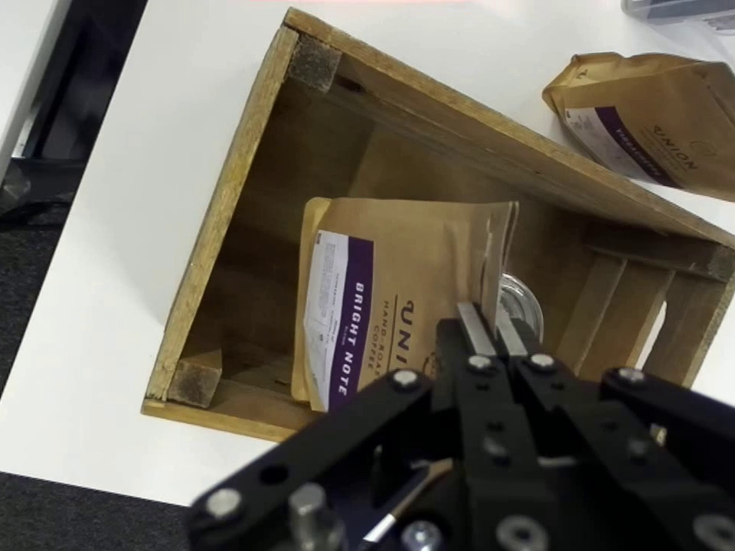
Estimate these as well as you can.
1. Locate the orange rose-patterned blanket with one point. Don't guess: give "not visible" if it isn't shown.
not visible
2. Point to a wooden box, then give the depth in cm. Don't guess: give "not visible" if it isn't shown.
(x=221, y=222), 26.4 centimetres
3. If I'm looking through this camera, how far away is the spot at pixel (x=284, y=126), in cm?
39.6
